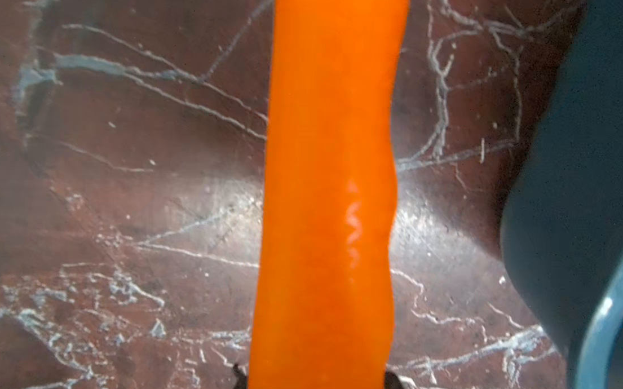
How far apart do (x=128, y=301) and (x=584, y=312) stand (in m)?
0.159

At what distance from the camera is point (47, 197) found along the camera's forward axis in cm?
14.3

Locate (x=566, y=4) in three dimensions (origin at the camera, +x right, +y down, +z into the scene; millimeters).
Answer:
(90, -63, 130)

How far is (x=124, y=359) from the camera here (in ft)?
0.569

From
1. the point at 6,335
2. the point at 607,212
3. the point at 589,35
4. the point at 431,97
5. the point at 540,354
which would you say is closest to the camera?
the point at 607,212

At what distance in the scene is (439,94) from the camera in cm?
13.9

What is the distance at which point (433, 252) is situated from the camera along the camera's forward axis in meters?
0.165

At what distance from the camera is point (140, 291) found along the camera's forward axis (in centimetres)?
16.1

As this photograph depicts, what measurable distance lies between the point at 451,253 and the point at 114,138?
141 mm

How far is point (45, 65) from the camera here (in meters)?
0.126

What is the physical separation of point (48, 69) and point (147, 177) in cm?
4.6

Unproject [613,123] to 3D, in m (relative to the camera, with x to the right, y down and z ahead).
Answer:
(0.076, -0.017, 0.094)

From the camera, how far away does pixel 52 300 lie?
160 millimetres

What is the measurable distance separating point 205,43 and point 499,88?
4.25 inches

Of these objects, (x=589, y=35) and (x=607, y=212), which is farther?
(x=589, y=35)

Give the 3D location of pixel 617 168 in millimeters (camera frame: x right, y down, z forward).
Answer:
(73, -6, 89)

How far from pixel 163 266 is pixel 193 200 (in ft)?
0.102

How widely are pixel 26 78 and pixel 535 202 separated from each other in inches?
6.85

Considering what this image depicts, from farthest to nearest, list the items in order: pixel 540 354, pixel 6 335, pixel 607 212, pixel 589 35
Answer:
pixel 540 354 → pixel 6 335 → pixel 589 35 → pixel 607 212

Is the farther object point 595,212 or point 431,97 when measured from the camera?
point 431,97

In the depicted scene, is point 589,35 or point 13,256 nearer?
point 589,35

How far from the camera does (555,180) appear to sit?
0.380 feet

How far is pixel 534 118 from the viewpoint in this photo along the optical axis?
5.72 inches
